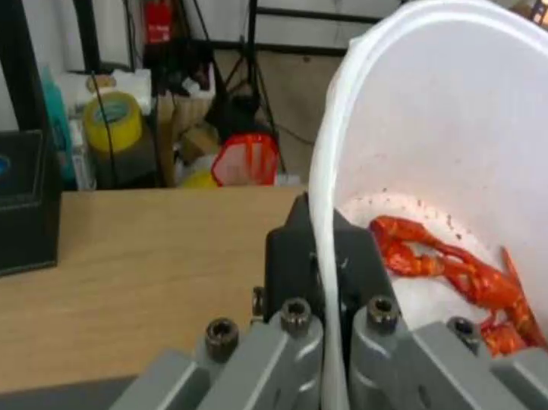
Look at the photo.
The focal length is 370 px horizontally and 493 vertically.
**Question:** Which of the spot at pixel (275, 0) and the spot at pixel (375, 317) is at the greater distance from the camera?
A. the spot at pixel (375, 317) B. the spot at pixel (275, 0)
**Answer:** B

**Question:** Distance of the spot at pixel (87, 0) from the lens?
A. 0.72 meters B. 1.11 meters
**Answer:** B

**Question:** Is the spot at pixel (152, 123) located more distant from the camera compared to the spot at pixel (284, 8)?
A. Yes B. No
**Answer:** B

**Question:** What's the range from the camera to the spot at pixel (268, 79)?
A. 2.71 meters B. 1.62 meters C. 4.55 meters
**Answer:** A

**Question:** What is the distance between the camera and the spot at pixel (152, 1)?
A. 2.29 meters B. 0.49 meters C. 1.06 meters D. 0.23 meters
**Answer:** A

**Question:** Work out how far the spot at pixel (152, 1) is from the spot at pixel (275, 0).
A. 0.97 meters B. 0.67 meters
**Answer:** A

